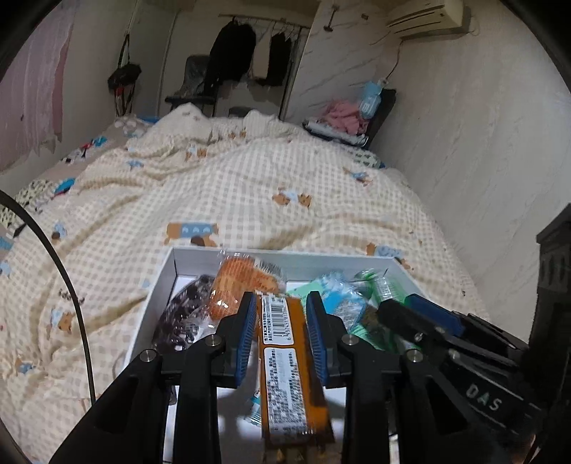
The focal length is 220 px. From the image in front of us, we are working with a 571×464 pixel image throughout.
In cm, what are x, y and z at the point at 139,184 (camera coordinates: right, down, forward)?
(-29.8, -12.6, 38.6)

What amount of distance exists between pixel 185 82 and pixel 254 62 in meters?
0.829

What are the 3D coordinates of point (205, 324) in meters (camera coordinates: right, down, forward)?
(-0.058, 0.063, 0.156)

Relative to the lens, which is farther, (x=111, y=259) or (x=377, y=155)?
(x=377, y=155)

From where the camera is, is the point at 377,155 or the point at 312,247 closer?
the point at 312,247

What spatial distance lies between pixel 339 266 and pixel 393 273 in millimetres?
75

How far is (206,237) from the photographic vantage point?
25.2 cm

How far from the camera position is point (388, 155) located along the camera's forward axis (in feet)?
3.969

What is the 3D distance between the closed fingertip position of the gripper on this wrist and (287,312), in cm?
1.4

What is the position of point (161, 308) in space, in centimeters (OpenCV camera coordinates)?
(-10.1, 5.6, 16.2)

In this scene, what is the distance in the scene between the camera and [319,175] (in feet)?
1.472

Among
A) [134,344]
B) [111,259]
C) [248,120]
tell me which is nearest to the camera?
[134,344]

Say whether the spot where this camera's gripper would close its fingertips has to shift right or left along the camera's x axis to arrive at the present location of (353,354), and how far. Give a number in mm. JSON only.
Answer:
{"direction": "right", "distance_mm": 27}

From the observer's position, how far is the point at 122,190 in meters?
0.364

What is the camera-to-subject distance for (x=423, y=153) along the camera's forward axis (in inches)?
34.22

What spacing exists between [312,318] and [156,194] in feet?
1.171

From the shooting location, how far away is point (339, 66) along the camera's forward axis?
137.7cm

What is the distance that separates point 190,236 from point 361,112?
144.8 cm

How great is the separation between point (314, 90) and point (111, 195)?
1.856 meters

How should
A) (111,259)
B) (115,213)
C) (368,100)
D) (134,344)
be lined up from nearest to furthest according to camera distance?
(134,344) < (111,259) < (115,213) < (368,100)

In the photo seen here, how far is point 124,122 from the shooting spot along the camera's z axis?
0.953m

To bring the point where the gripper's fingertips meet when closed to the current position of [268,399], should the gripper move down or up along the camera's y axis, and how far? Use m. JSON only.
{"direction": "down", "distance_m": 0.038}

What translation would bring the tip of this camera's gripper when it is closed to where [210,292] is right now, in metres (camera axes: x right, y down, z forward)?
(-0.053, 0.003, 0.029)

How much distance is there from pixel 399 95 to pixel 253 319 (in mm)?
1626

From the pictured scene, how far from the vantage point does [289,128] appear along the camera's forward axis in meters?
0.879

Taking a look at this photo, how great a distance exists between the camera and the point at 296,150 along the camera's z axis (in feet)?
1.514

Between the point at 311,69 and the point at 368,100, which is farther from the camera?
the point at 311,69
